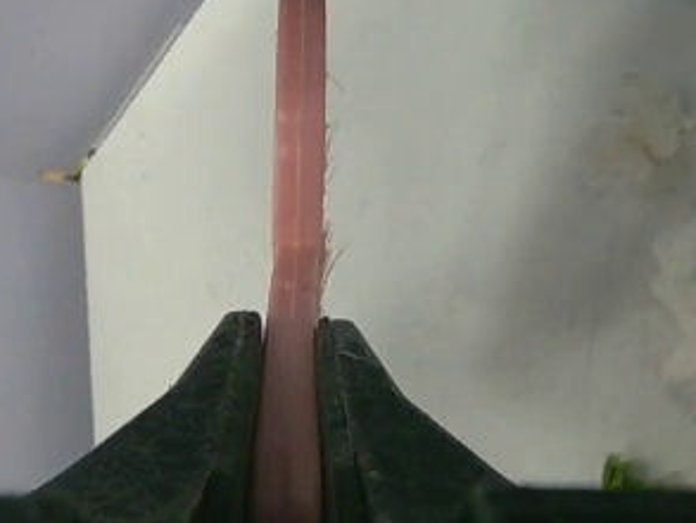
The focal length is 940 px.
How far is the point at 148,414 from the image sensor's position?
0.326 ft

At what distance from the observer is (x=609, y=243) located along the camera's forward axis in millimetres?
301

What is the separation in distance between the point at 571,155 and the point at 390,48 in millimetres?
127

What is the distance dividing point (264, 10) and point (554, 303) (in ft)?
0.92

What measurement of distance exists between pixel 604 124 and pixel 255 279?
0.769 ft

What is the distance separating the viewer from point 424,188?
385mm

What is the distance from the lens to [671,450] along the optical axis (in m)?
0.28

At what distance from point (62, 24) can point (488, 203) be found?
38.9 centimetres

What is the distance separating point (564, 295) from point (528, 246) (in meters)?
0.03

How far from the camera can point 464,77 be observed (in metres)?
0.37

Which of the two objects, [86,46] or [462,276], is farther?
[86,46]

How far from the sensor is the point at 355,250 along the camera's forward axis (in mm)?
421

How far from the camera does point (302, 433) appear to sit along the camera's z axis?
0.391 feet

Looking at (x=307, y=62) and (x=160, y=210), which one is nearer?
(x=307, y=62)

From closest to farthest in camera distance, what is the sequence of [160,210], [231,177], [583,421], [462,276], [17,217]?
1. [583,421]
2. [462,276]
3. [231,177]
4. [160,210]
5. [17,217]

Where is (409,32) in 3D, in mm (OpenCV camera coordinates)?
(27, -100, 405)

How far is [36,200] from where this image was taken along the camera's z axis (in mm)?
771

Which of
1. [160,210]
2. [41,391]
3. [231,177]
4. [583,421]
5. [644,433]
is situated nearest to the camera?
[644,433]

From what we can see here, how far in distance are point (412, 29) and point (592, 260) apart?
0.15m

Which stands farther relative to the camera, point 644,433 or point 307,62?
point 644,433

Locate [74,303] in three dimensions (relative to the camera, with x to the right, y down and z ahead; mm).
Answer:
(-221, 33, 752)

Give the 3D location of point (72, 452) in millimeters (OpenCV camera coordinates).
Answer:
(-206, 143, 698)

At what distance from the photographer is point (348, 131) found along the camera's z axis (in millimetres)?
436
